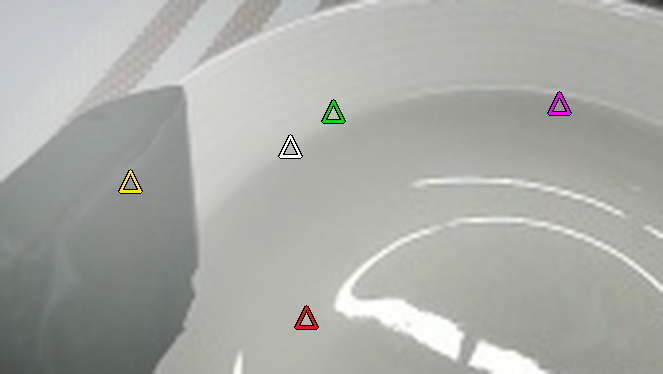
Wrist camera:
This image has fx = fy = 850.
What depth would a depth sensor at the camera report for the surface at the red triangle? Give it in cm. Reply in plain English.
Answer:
20.2 centimeters or so.
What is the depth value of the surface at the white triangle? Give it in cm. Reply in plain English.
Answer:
It's about 20.5 centimeters away.
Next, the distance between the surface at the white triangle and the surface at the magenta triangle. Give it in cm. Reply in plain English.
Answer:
That's roughly 6.7 centimeters.
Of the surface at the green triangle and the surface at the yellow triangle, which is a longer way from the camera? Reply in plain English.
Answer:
That would be the surface at the green triangle.
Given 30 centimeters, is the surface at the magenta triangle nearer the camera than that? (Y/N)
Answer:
Y.
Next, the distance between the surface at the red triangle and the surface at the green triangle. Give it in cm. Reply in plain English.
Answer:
About 4.9 centimeters apart.
